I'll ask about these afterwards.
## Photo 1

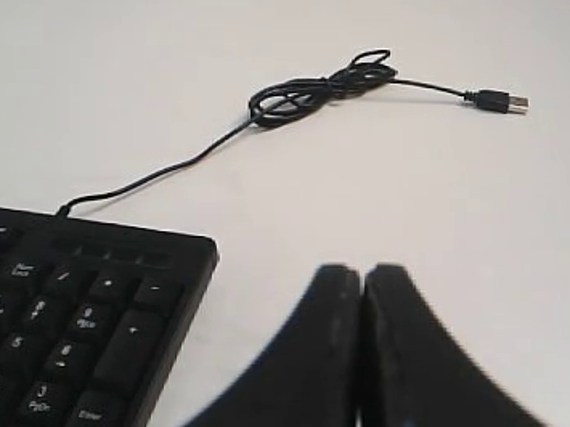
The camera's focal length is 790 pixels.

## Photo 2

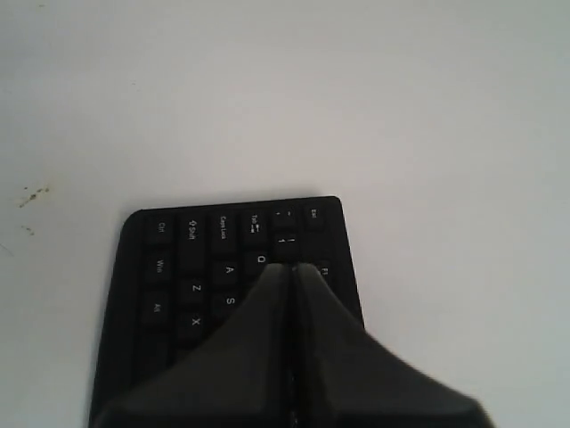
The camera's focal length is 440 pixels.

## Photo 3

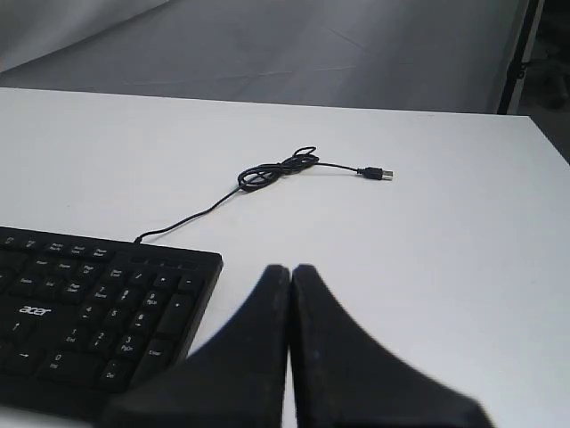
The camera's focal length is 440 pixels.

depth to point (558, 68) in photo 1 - 20 inches
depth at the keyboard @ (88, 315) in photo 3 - 11 inches
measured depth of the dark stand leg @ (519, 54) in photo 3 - 37 inches
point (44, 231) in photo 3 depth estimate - 15 inches
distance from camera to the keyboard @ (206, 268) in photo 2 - 10 inches
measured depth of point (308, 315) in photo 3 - 3 inches
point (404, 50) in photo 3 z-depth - 39 inches
